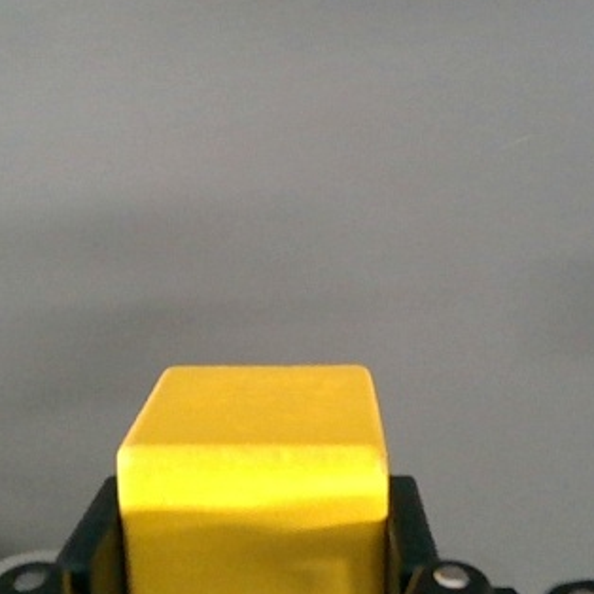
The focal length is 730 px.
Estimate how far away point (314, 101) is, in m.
0.40
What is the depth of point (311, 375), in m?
0.17
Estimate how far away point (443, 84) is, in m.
0.39
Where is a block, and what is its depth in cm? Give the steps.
Pixel: (252, 466)
Opposite edges: (123, 525), (384, 525)
Size in pixels = 384 - 123 = 261 px
Physical size ≈ 4.8 cm
Depth = focal length × physical size / size in pixels = 730 × 4.8 / 261 = 13.4 cm
